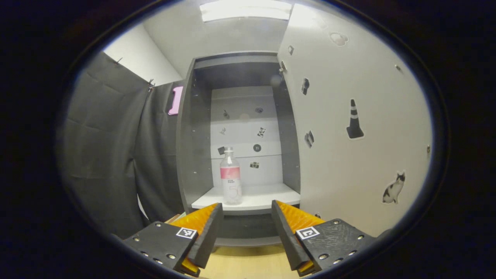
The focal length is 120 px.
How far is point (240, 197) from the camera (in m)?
0.359
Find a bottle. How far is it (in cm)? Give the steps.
Position in the image: (229, 165)
Edges: (220, 176), (240, 175)
Size in pixels = √((240 − 220)² + (176 − 175)²) = 20 px
Actual size ≈ 6.0 cm
Depth = focal length × actual size / size in pixels = 120 × 6.0 / 20 = 36.0 cm
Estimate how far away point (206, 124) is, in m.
0.605
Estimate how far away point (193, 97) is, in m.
0.440
